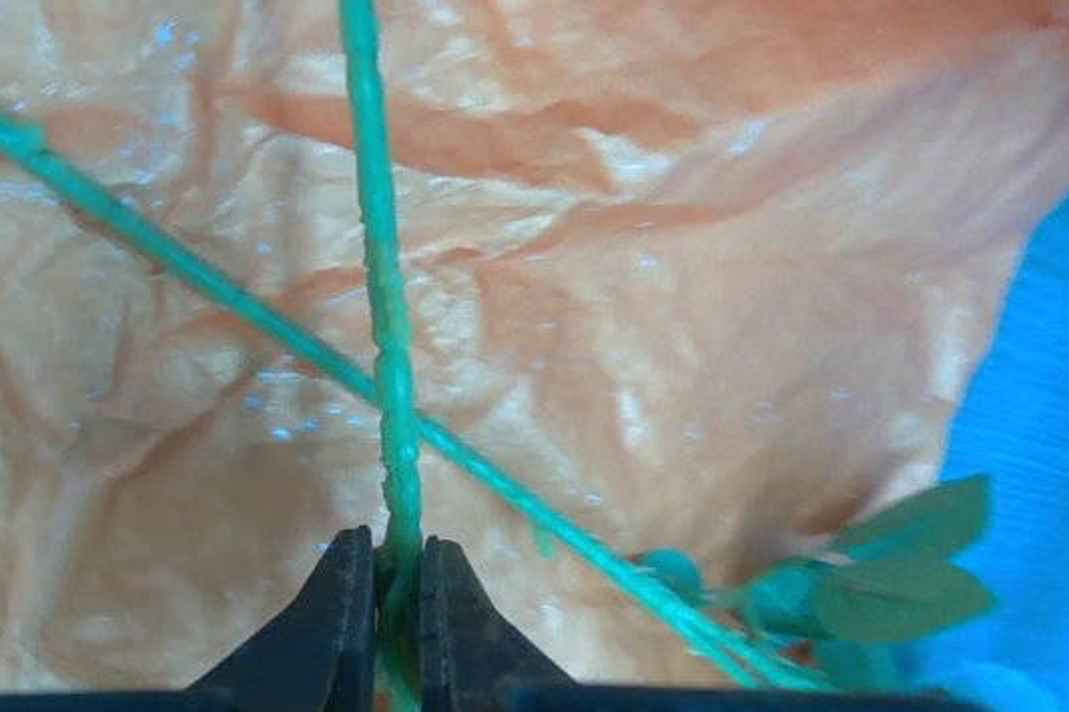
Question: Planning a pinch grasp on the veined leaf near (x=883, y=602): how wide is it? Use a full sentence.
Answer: The physical width of the veined leaf near (x=883, y=602) comes out to 2.1 cm.

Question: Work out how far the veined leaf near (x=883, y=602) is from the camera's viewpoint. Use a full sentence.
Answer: Along the camera's viewing axis, the veined leaf near (x=883, y=602) is 20.9 cm out.

